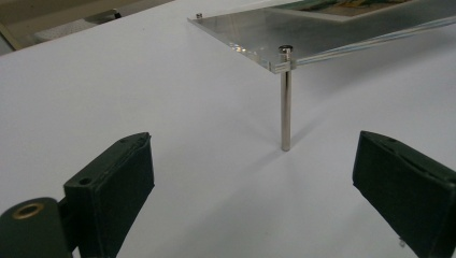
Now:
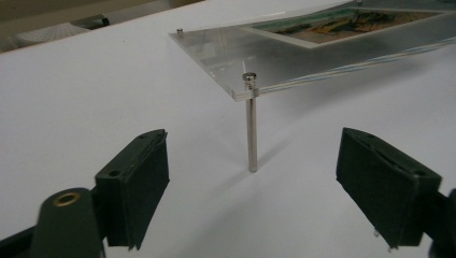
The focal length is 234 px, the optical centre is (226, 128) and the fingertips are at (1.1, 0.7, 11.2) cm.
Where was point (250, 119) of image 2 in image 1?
[284, 95]
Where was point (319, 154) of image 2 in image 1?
[355, 132]
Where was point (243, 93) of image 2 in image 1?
[281, 65]
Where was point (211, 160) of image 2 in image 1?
[241, 140]
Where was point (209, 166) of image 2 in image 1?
[239, 146]
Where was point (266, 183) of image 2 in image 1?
[298, 163]
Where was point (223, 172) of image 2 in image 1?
[254, 152]
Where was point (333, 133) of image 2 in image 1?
[369, 112]
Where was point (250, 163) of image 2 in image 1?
[282, 142]
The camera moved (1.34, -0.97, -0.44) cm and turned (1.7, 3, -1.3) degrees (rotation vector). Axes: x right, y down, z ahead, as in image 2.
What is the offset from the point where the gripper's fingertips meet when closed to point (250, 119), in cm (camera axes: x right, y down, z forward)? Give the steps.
Match in image 1: (284, 95)
Lens distortion: small
Without the rotation = (284, 95) rotated by (-1.7, -3, 1.3) degrees = (272, 104)
Shift in x = 272 - 250 = 22 px
Pixels from centre = 272 - 226 = 46 px
Depth = (focal length * move right - pixels from centre * move ahead) / shift = (234 * 1.34 - 46 * (-0.44)) / 22 = (313.56 - (-20.24)) / 22 = 333.8 / 22 = 15.2 cm
Right of the camera = (x - centre x) * depth / focal length = (250 - 226) * 15.2 / 234 = 1.6 cm
Down from the camera = (y - centre y) * depth / focal length = (119 - 128) * 15.2 / 234 = -0.6 cm
From the fingertips = (right, down, depth) - fingertips = (1.6, -0.6, 15.2) - (1.1, 0.7, 11.2) = (0.5, -1.3, 4.0) cm
Would the fingertips close on that exact spot? no
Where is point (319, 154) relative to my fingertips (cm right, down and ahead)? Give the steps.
Match in image 1: (355, 132)
Lens distortion: small
Without the rotation = (355, 132) rotated by (-1.7, -3, 1.3) degrees = (339, 141)
Shift in x = 339 - 319 = 20 px
Pixels from centre = 339 - 226 = 113 px
Depth = (focal length * move right - pixels from centre * move ahead) / shift = (234 * 1.34 - 113 * (-0.44)) / 20 = (313.56 - (-49.72)) / 20 = 363.28 / 20 = 18.2 cm
Right of the camera = (x - centre x) * depth / focal length = (319 - 226) * 18.2 / 234 = 7.2 cm
Down from the camera = (y - centre y) * depth / focal length = (154 - 128) * 18.2 / 234 = 2.0 cm
From the fingertips = (right, down, depth) - fingertips = (7.2, 2.0, 18.2) - (1.1, 0.7, 11.2) = (6.1, 1.3, 7.0) cm
Would the fingertips close on that exact spot? no
